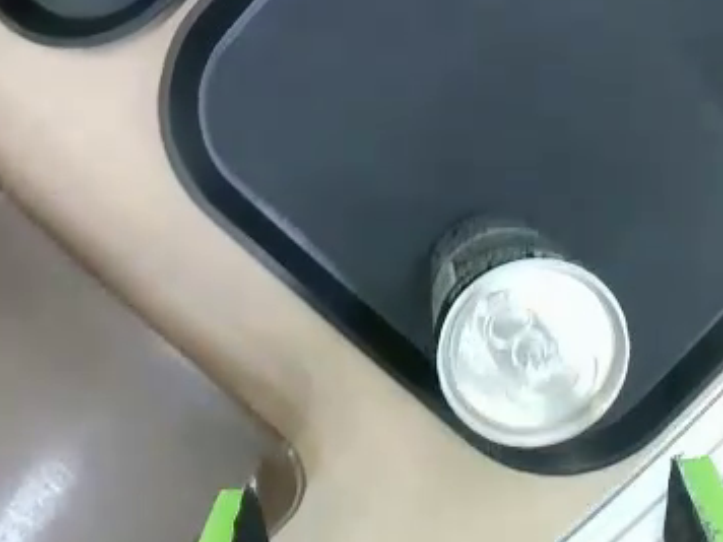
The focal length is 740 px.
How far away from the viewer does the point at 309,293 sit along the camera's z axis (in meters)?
0.304

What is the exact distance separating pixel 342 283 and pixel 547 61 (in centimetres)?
12.5

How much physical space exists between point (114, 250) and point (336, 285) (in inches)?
3.92

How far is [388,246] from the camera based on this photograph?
0.303 m

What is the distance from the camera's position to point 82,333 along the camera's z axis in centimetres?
31.9

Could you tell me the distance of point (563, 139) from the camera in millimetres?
290

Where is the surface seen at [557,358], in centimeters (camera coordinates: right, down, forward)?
(5.3, 2.4, 19.3)

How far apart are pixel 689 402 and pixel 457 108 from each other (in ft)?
0.548

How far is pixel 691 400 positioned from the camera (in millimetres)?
306

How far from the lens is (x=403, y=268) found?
0.305 meters

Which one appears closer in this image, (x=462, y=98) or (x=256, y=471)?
(x=462, y=98)

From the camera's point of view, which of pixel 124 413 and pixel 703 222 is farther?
pixel 124 413

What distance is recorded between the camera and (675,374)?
1.009 feet

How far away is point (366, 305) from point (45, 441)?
0.173 meters

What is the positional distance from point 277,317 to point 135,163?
0.297 ft

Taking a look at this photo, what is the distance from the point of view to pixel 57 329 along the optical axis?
0.319m

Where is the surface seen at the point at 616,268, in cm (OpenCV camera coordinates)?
(10.8, -0.1, 30.0)

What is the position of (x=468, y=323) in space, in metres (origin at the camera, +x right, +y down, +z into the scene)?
(0.028, 0.014, 0.192)

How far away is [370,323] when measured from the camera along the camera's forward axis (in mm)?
310
